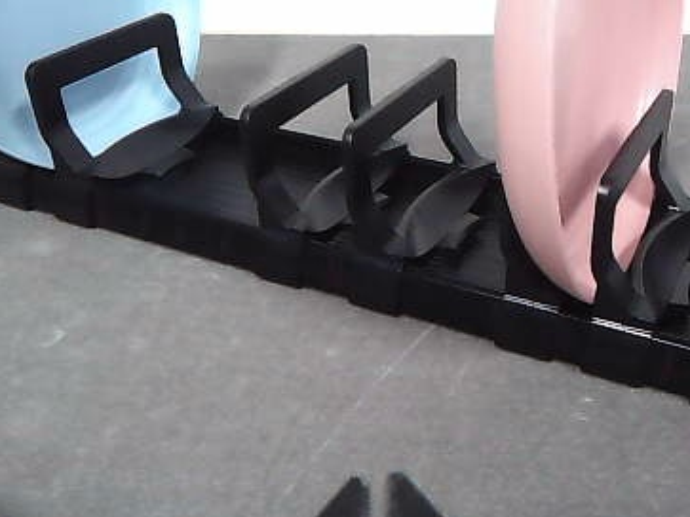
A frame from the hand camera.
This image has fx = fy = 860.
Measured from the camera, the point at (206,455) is 298 millimeters away.
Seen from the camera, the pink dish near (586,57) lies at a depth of 368 millimeters.
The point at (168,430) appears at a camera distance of 309 millimeters.
